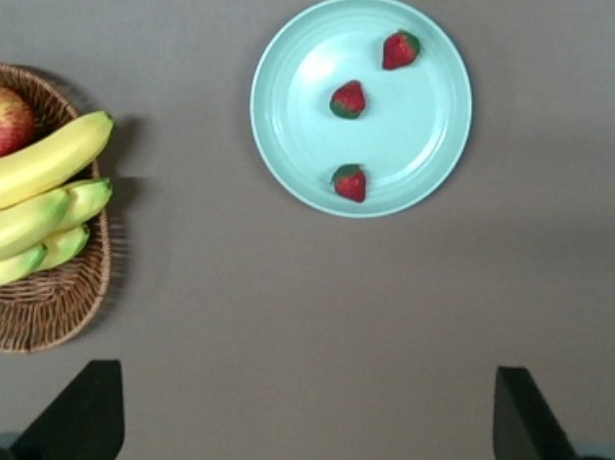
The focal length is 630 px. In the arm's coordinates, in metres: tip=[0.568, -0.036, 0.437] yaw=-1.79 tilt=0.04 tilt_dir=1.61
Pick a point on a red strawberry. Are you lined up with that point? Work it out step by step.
Red strawberry: pixel (349, 180)
Spot straight below the gripper: (357, 187)
Offset right in the picture ≈ -0.007 m
Offset up in the picture ≈ 0.007 m
Picture right, in the arm's axes = (cos(yaw), sin(yaw)) = (cos(-1.79), sin(-1.79)) = (-0.217, -0.976)
Picture up, in the arm's axes = (-sin(yaw), cos(yaw)) = (0.976, -0.217)
Move = offset right * picture right + offset up * picture up = -0.007 * (-0.217, -0.976) + 0.007 * (0.976, -0.217) = (0.008, 0.005) m
Target = tip + move = (0.568, -0.036) + (0.008, 0.005) = (0.576, -0.031) m
Distance to move = sqrt(0.008^2 + 0.005^2) = 0.009 m
Lined up (within 0.02 m)? 0.009 < 0.02, so yes
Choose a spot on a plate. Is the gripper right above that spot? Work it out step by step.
Plate: pixel (407, 139)
Spot straight below the gripper: (357, 187)
Offset right in the picture ≈ 0.046 m
Offset up in the picture ≈ 0.041 m
Picture right, in the arm's axes = (cos(yaw), sin(yaw)) = (cos(-1.79), sin(-1.79)) = (-0.217, -0.976)
Picture up, in the arm's axes = (-sin(yaw), cos(yaw)) = (0.976, -0.217)
Move = offset right * picture right + offset up * picture up = 0.046 * (-0.217, -0.976) + 0.041 * (0.976, -0.217) = (0.030, -0.054) m
Target = tip + move = (0.568, -0.036) + (0.030, -0.054) = (0.598, -0.090) m
Distance to move = sqrt(0.030^2 + (-0.054)^2) = 0.062 m
Lined up (within 0.02 m)? 0.062 >= 0.02, so no
